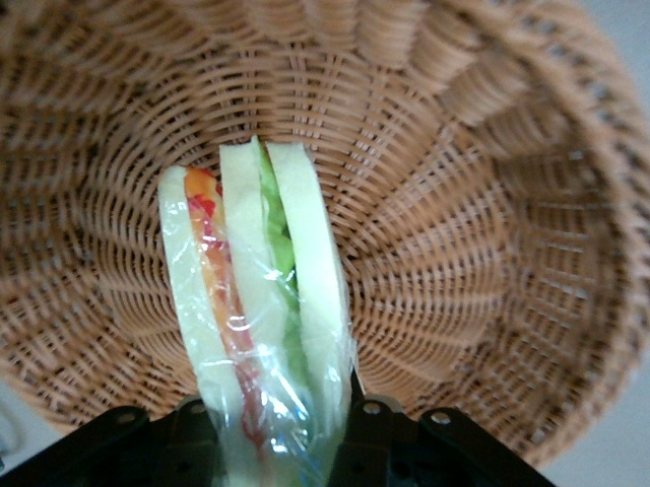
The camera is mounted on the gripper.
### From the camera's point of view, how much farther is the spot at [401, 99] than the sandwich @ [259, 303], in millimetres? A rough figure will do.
31 millimeters

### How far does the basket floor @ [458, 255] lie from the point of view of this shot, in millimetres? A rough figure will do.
184 millimeters

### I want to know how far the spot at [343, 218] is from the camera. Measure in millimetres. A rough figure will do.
178 millimeters

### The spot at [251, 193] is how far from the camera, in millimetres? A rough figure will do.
128 millimeters

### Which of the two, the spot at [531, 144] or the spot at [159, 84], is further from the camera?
the spot at [159, 84]

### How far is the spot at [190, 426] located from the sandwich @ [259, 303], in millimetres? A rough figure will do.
39 millimeters

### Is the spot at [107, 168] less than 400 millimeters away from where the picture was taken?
yes

